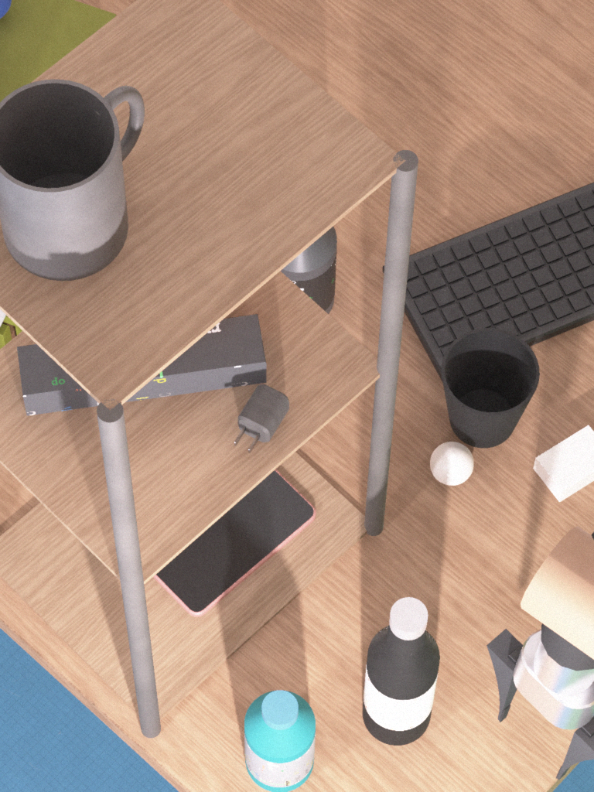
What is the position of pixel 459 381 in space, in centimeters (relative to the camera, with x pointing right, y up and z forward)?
(14.9, 1.3, 235.0)

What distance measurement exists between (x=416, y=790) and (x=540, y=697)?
0.256 m

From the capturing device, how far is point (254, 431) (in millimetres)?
1992

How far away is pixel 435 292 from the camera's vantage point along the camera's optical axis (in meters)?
2.407

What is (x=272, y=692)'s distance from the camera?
2.105 m

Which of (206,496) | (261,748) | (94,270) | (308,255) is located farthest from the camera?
(308,255)

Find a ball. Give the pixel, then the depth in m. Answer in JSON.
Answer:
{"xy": [452, 463], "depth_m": 2.305}

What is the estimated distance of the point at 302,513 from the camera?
7.571ft

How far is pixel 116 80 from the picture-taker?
178.5cm

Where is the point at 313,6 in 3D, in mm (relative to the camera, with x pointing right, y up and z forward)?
(17, 391, 2572)

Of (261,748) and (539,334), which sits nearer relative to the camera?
(261,748)

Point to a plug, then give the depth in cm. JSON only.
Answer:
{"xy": [262, 414], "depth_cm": 198.6}

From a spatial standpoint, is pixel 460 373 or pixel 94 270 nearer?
pixel 94 270

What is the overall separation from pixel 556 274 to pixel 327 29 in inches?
14.15

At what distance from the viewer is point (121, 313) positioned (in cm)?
170.3

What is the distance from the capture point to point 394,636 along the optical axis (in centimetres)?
204.8

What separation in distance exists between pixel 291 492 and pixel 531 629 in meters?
0.248

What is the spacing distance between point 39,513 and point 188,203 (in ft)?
2.102

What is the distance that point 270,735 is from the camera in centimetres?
211.2
